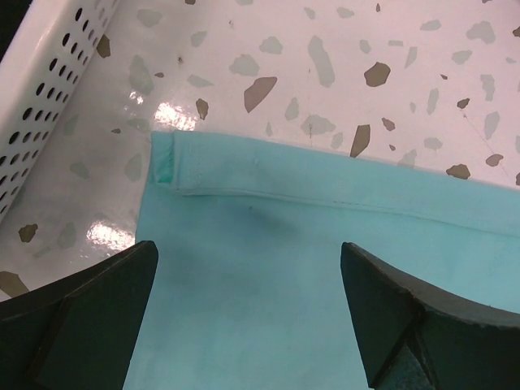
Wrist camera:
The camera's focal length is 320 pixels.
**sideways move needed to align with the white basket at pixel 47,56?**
6.3 cm left to line up with the white basket at pixel 47,56.

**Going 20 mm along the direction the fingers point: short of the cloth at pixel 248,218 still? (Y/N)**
Y

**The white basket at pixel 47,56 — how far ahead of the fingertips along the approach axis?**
About 2.2 cm along the axis.

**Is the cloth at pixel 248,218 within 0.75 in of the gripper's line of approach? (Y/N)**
N

